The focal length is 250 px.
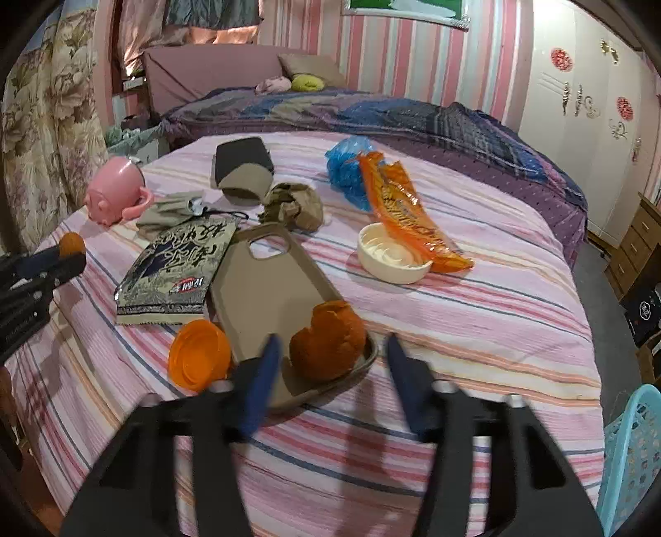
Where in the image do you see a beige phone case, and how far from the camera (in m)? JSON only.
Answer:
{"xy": [273, 289], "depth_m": 0.172}

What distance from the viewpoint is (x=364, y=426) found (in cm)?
11.0

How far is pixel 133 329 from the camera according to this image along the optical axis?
13.7 cm

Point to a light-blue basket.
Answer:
(631,455)

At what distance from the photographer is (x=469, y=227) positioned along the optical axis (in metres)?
0.24

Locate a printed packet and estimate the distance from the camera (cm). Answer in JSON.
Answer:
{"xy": [178, 269], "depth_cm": 16.6}

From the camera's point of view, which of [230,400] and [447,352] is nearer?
[230,400]

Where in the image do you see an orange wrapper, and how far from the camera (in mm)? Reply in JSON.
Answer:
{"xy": [408, 219], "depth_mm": 219}

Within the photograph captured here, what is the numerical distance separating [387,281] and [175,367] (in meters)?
0.15

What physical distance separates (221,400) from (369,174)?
217mm

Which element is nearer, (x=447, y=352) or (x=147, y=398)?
(x=147, y=398)

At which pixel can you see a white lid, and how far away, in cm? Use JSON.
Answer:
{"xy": [390, 256], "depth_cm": 19.0}

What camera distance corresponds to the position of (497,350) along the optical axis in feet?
0.45

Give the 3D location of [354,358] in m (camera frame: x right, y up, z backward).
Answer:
(0.011, -0.042, -0.116)

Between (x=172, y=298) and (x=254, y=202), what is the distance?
148 mm

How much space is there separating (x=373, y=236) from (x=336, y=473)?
169mm

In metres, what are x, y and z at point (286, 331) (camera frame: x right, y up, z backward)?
(-0.027, -0.036, -0.148)

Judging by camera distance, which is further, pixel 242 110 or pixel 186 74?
pixel 186 74

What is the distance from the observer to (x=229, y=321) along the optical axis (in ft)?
0.49

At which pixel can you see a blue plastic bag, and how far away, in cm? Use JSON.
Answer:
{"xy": [344, 165], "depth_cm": 24.9}

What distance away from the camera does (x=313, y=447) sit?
10.1 centimetres

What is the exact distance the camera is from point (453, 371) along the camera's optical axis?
0.13m

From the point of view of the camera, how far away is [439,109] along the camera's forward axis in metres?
1.41
